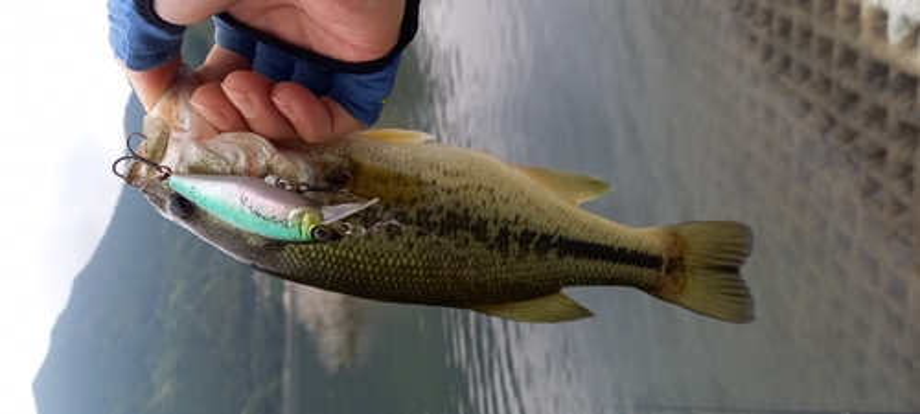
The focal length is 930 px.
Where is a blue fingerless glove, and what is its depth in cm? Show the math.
Position in the image: (317, 69)
Endpoints: (214, 35), (391, 92)
Size in the image = √((391 - 214)² + (92 - 35)²) = 186 px
Physical size ≈ 8.7 cm
Depth = focal length × physical size / size in the image = 930 × 8.7 / 186 = 43.5 cm
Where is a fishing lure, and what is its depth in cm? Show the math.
Position in the image: (253, 203)
Endpoints: (113, 170), (348, 227)
Size in the image = √((348 - 113)² + (227 - 170)²) = 242 px
Physical size ≈ 9.9 cm
Depth = focal length × physical size / size in the image = 930 × 9.9 / 242 = 38.0 cm
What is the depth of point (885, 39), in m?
0.576
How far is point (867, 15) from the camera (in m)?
0.589
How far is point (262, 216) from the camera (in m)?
0.374
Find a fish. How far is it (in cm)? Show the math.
Position in the image: (437, 223)
Endpoints: (133, 162), (746, 284)
Size in the image = √((746 - 133)² + (284 - 162)²) = 625 px
Physical size ≈ 31.5 cm
Depth = focal length × physical size / size in the image = 930 × 31.5 / 625 = 46.9 cm
